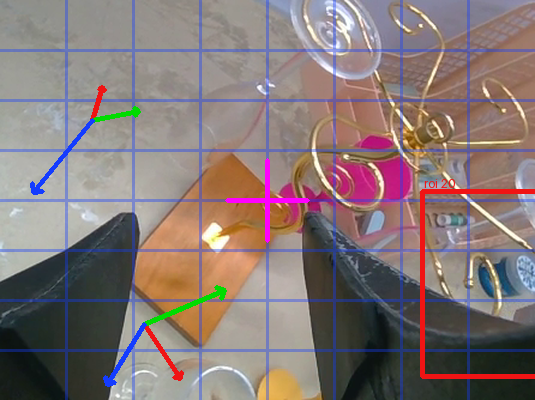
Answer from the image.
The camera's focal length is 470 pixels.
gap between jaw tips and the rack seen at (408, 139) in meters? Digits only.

0.217

